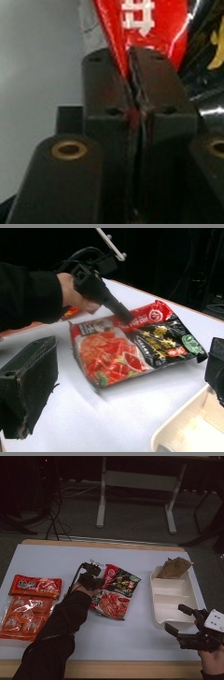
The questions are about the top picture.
Operator: Which one's nearer, pixel <196, 64> or pixel <45, 219>?
Robot: pixel <45, 219>
Operator: depth of pixel <126, 147>
Robot: 8.1 centimeters
Operator: Where along the depth axis is pixel <31, 86>, counting from the camera?
Robot: 15.4 centimeters
Operator: Measure the straight-line distance from pixel <159, 130> to pixel <178, 81>.
Robot: 1.5 centimeters
Operator: Tell me how far into the scene pixel <159, 130> sits, measured from the camera.
Robot: 7.9 centimeters
Operator: Give me the depth of pixel <178, 81>.
Robot: 8.9 centimeters
